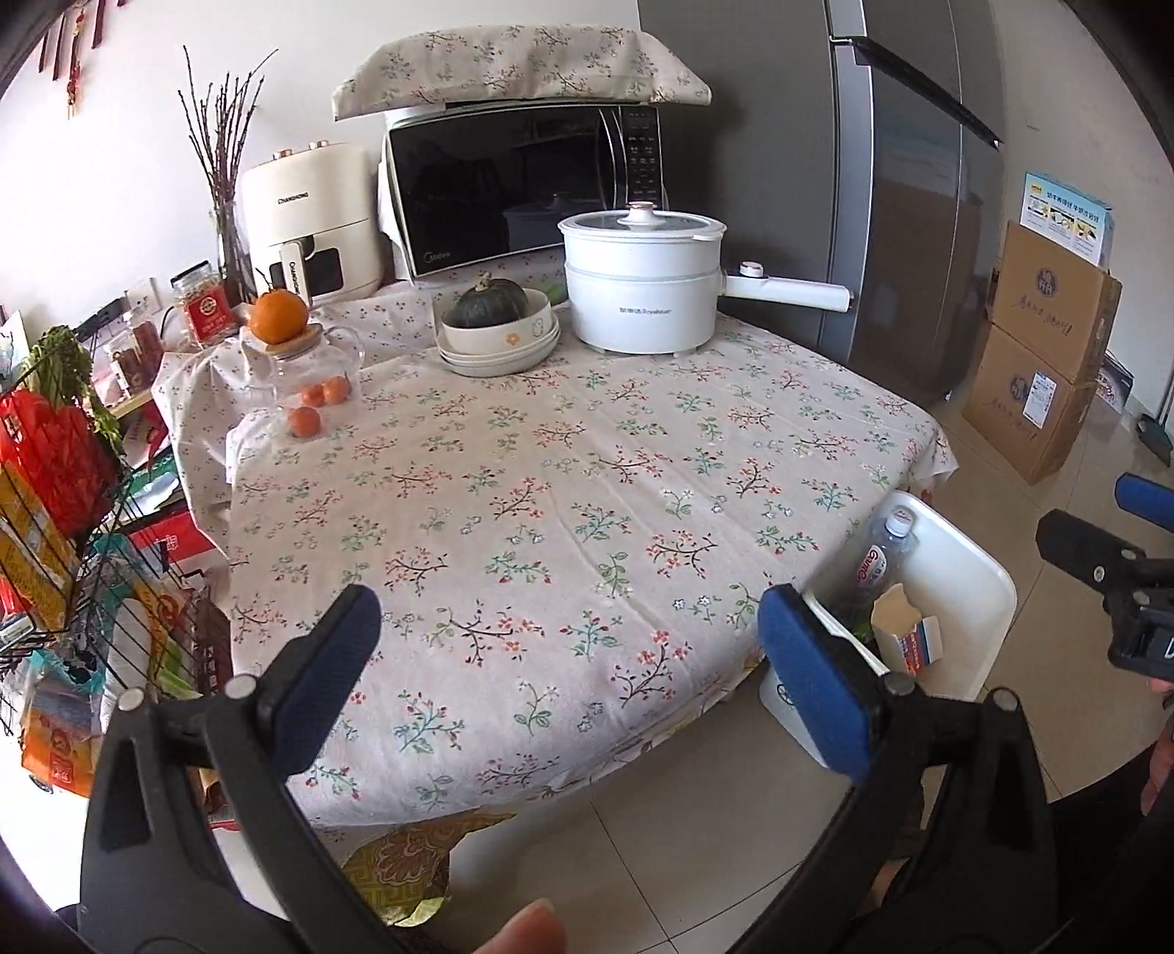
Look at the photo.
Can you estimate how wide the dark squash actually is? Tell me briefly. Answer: Roughly 9.4 centimeters.
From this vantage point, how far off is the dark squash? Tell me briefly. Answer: Maybe 54.7 centimeters.
